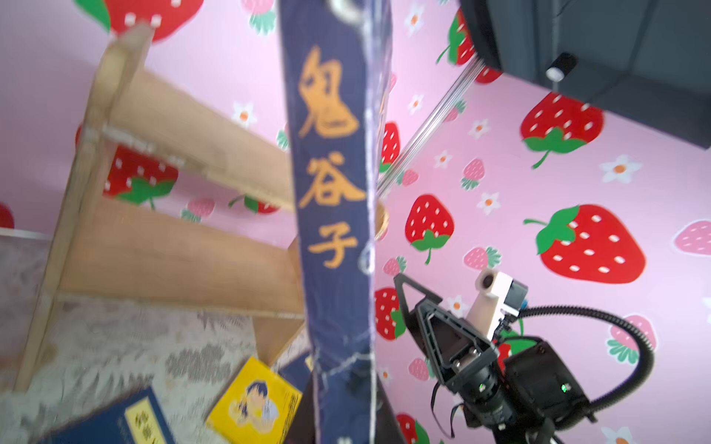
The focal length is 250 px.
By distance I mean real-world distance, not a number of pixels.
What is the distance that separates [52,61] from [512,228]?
1.003 metres

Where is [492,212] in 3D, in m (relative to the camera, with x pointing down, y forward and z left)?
(-0.056, 0.720, -0.427)

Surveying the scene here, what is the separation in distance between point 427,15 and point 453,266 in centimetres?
65.4

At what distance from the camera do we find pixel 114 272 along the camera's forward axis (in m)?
0.348

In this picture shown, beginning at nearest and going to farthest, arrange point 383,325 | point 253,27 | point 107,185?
point 253,27 < point 107,185 < point 383,325

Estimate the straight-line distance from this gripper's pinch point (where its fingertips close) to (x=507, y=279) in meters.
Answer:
0.287

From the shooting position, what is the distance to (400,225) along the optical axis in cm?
91.5

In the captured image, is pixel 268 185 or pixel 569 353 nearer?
pixel 268 185

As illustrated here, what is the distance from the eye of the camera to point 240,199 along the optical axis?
28.87 inches

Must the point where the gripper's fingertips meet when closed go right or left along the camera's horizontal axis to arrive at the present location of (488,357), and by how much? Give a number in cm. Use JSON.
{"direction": "right", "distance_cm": 14.6}

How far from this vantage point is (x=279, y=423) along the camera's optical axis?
53.2 cm

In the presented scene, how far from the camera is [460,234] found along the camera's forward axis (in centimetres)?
77.0

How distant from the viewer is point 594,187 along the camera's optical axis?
586mm

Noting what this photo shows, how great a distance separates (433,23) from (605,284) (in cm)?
73.5

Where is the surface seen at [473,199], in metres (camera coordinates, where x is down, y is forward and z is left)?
(-0.099, 0.764, -0.393)

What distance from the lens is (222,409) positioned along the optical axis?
0.491 meters

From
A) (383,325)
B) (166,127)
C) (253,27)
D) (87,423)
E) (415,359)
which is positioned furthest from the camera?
(383,325)

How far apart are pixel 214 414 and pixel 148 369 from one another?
151mm

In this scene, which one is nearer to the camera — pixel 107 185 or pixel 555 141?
pixel 107 185

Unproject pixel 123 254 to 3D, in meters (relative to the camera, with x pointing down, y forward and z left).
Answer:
(0.028, 0.375, 0.333)

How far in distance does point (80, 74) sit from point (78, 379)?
0.480m

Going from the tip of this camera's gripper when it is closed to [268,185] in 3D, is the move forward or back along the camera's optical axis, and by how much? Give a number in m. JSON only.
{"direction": "forward", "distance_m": 0.247}

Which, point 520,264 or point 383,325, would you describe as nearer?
point 520,264

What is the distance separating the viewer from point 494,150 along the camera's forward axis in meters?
0.748

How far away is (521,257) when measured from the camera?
65.7 centimetres

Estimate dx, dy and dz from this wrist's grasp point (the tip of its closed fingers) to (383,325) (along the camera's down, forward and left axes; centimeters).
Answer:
(25.6, 79.4, -13.8)

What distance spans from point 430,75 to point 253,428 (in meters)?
0.986
